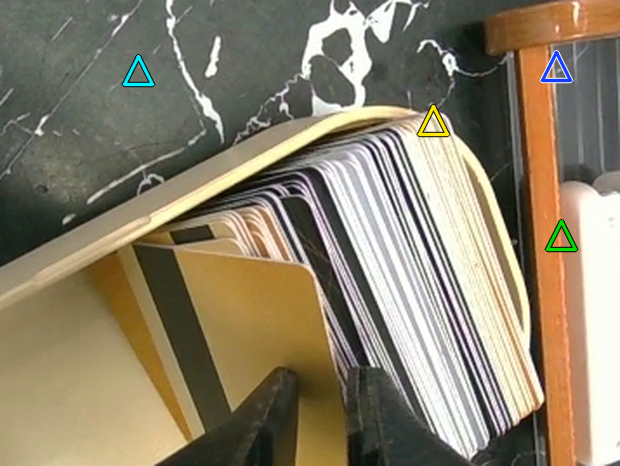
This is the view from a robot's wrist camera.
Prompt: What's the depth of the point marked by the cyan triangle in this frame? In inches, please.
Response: 7.1 inches.

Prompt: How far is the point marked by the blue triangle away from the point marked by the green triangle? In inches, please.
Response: 2.6 inches.

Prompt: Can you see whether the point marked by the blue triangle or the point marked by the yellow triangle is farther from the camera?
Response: The point marked by the blue triangle.

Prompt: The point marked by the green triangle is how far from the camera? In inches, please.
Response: 8.4 inches.

